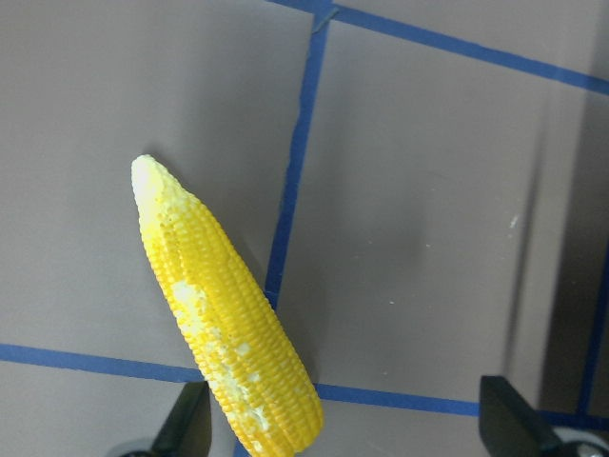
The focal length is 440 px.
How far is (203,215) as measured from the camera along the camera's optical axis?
9.29 inches

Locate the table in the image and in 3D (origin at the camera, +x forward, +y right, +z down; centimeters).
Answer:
(428, 189), at (29.3, 8.1, -2.7)

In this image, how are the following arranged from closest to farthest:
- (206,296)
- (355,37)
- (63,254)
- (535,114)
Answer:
1. (206,296)
2. (63,254)
3. (355,37)
4. (535,114)

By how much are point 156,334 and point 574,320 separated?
289 millimetres

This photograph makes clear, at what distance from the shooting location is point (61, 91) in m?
0.251

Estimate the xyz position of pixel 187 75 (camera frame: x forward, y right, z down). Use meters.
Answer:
(0.262, -0.071, -0.092)

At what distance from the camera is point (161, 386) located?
0.272 m

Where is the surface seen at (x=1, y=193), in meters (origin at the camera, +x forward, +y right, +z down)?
(0.249, -0.173, -0.021)

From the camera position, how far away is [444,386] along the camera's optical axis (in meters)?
0.304

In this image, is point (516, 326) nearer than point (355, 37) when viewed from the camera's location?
No

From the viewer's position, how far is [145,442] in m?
0.272

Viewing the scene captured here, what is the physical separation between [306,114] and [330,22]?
5.9 centimetres

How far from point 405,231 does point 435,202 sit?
0.028 metres

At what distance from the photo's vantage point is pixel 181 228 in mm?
227

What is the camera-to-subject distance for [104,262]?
262 millimetres

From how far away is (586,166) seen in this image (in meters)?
0.312

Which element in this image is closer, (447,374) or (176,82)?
(176,82)

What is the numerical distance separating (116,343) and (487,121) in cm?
27.7
